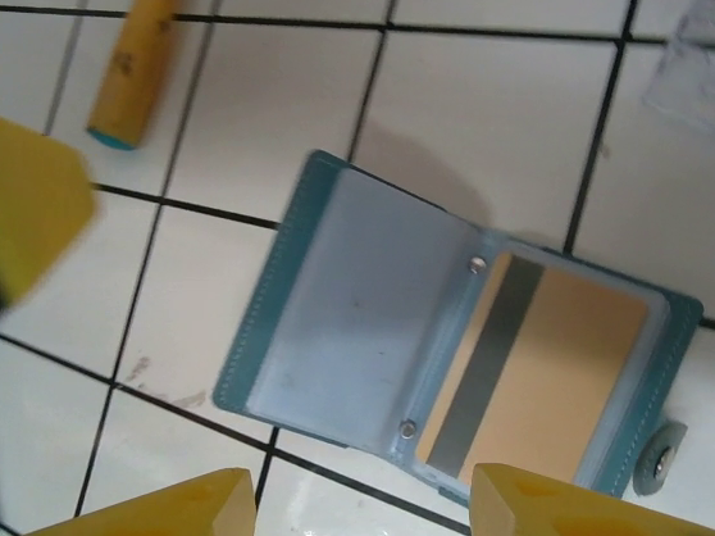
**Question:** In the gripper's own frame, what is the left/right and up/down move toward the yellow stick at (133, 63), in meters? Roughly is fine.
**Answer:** 0.11 meters left, 0.07 meters up

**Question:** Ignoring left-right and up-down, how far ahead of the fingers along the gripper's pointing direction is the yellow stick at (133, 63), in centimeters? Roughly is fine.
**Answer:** 21 centimeters

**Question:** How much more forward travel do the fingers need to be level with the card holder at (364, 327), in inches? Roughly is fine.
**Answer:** 4 inches

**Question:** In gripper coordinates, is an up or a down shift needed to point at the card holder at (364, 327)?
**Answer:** down

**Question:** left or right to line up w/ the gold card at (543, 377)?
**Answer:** right

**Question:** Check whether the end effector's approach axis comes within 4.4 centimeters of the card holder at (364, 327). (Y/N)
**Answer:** Y

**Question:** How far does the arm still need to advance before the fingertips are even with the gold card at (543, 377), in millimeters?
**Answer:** 84 millimeters

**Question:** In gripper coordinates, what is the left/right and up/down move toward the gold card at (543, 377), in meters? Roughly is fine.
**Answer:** 0.07 meters right, 0.03 meters down

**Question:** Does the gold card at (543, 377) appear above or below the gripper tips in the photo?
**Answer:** above

